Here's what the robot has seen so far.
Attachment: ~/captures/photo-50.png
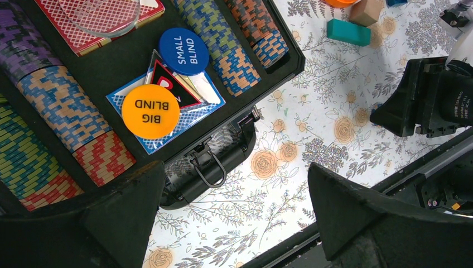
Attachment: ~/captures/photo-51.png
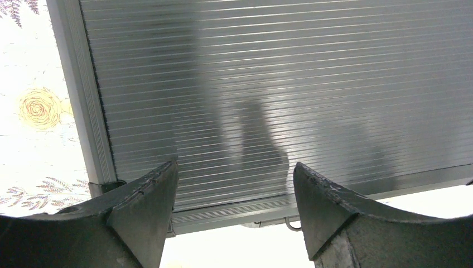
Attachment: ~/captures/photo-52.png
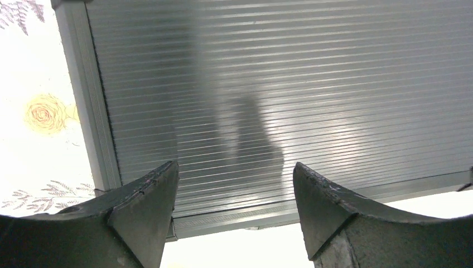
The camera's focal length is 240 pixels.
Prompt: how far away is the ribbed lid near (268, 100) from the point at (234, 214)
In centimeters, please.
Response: Roughly 8.1 centimetres in a straight line.

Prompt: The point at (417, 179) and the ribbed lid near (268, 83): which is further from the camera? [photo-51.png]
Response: The point at (417, 179) sits farther back.

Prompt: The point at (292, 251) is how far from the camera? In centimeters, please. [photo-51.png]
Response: It's 28.9 centimetres away.

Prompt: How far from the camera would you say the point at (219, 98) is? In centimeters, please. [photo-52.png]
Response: Looks like 15.0 centimetres.

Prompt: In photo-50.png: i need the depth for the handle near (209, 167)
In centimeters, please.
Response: I'd estimate 28.2 centimetres.

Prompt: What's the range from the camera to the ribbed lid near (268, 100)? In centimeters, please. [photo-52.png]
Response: Depth: 15.5 centimetres.

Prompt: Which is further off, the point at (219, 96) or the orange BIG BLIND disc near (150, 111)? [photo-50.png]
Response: The point at (219, 96) is the more distant one.

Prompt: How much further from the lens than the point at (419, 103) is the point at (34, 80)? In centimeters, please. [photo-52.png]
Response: The point at (34, 80) is 5.3 centimetres farther back.

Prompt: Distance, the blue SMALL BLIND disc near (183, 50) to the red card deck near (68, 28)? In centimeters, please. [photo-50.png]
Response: Roughly 9.7 centimetres.

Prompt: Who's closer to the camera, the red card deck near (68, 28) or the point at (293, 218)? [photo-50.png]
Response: The red card deck near (68, 28) is in front.

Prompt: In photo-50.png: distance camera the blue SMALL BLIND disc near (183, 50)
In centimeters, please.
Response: 22.4 centimetres, roughly.

